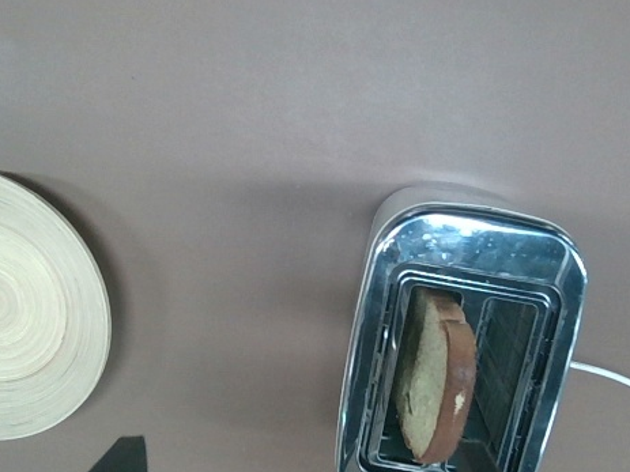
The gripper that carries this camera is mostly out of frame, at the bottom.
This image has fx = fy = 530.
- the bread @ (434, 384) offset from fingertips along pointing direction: 17 cm
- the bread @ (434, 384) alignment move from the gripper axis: Right: 7 cm, down: 4 cm
